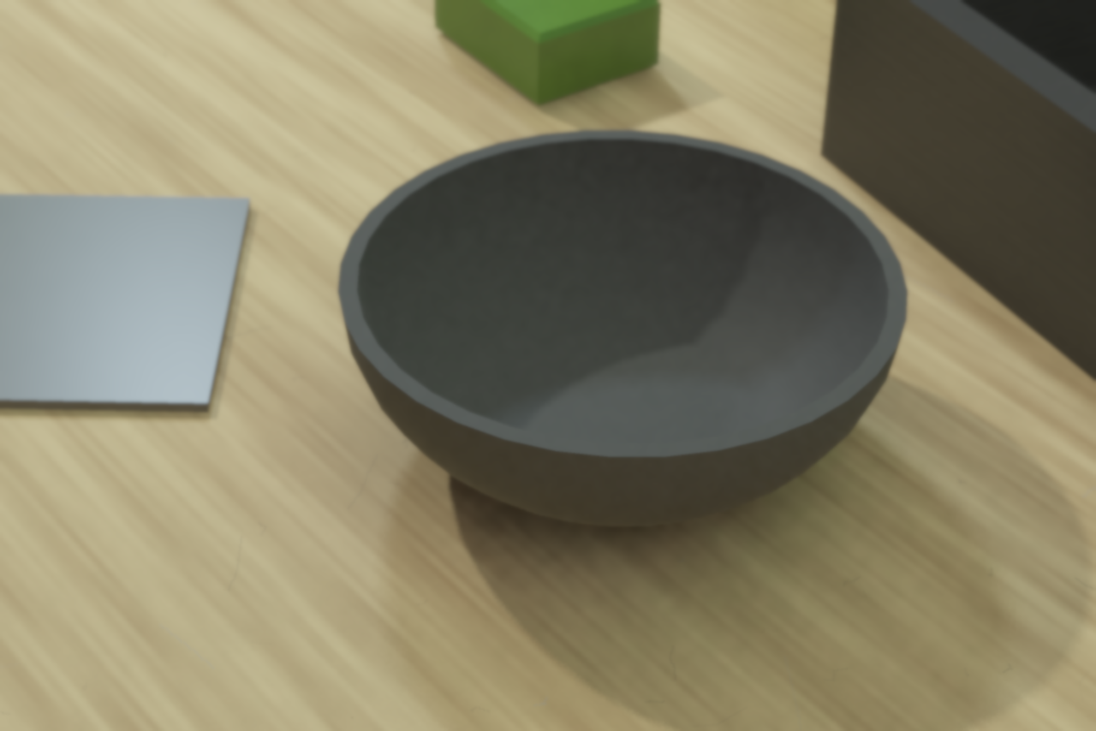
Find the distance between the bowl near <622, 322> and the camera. 0.393 metres
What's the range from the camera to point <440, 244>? 0.384 metres
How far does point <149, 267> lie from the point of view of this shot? 0.409 metres
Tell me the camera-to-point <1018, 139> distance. 0.389 metres
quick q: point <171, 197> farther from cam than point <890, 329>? Yes
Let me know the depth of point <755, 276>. 0.389 metres
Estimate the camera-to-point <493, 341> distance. 0.386 metres
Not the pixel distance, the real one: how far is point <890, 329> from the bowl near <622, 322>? 0.060 metres
